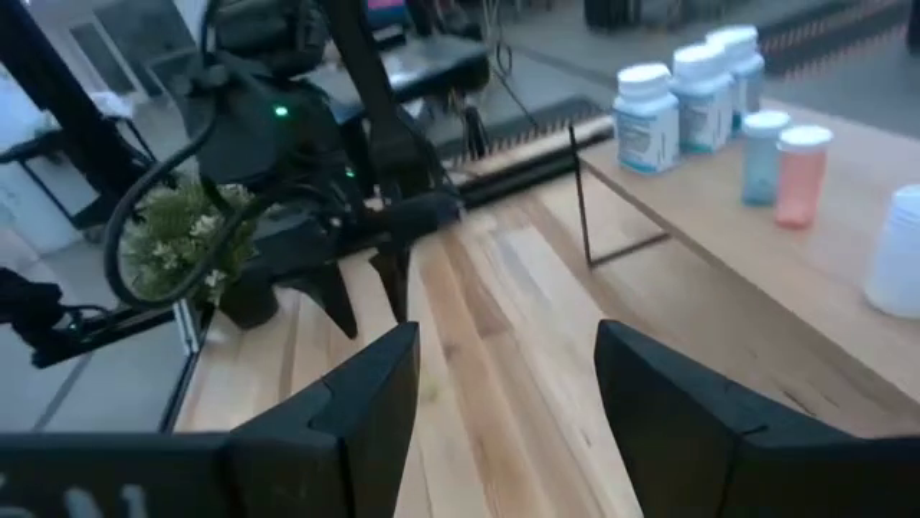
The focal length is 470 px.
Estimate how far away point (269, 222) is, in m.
0.34
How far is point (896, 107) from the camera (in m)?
1.96
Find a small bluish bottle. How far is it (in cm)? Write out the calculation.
Position in the image: (765, 124)
Edge pixels: (765, 205), (767, 111)
Span in the image = sqrt((767 - 765)^2 + (205 - 111)^2) = 94 px
Real span: about 6.5 cm
Depth = focal length * real span / span in the image = 470 * 6.5 / 94 = 32.5 cm
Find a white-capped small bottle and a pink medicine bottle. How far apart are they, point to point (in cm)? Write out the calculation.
White-capped small bottle: at (647, 117), depth: about 37.8 cm
Pink medicine bottle: at (802, 143), depth: about 27.7 cm
Difference in the image plane: about 7.1 cm
Depth difference = 37.8 - 27.7 = 10.1 cm
Distance = sqrt(difference in the image plane^2 + depth difference^2) = sqrt(7.1^2 + 10.1^2) = 12.3 cm
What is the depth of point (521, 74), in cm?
344.3
